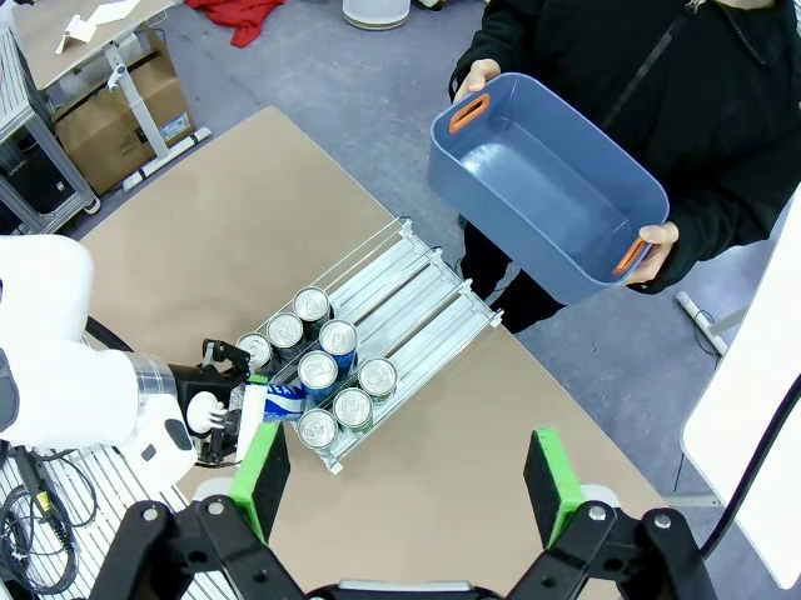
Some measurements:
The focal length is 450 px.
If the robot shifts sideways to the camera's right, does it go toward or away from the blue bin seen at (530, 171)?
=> Toward.
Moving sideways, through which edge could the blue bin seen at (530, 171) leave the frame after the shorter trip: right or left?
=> Right.
